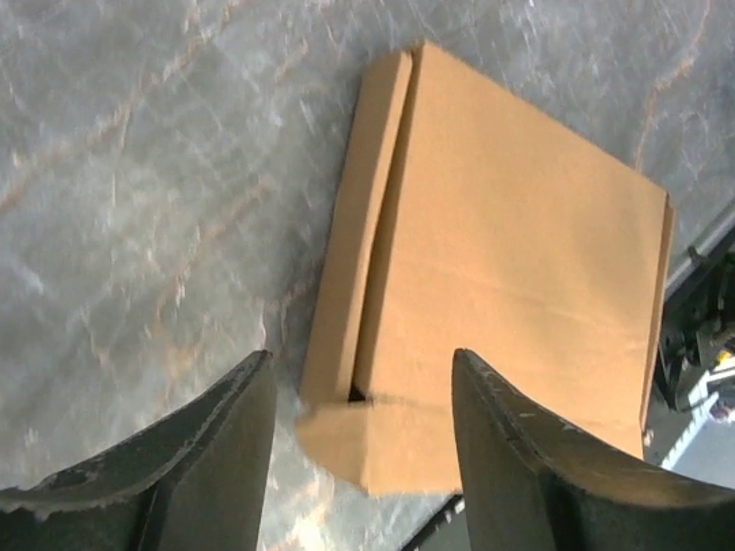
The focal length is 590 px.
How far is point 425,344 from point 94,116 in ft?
0.435

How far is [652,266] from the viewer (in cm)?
31.9

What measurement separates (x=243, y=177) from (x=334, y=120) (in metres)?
0.045

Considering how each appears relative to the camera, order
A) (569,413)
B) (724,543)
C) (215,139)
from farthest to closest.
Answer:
(569,413)
(215,139)
(724,543)

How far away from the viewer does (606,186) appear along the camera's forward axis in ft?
0.945

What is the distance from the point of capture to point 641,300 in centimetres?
31.2

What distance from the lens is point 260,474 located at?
4.77 inches

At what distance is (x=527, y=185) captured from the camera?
0.251 m

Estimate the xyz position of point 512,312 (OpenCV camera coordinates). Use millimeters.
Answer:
(61, 16, 247)

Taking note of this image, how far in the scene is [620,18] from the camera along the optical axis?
34.0 centimetres

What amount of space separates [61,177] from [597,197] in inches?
9.04

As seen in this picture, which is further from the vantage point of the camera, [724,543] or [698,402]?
[698,402]

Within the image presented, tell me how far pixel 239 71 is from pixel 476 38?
0.122m

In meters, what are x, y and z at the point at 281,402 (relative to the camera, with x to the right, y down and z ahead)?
(-0.033, 0.048, 0.222)

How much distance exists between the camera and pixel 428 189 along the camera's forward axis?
0.216 metres

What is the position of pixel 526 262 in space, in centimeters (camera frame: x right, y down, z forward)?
(6.8, -0.5, 25.2)

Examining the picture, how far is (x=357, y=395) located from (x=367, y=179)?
7.5cm

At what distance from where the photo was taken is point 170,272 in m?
0.193

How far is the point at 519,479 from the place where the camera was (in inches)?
3.17

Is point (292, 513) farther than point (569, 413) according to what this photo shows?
No

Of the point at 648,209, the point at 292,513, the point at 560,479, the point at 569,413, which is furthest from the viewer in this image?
the point at 648,209

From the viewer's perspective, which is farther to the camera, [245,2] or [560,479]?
[245,2]

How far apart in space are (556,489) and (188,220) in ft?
0.520
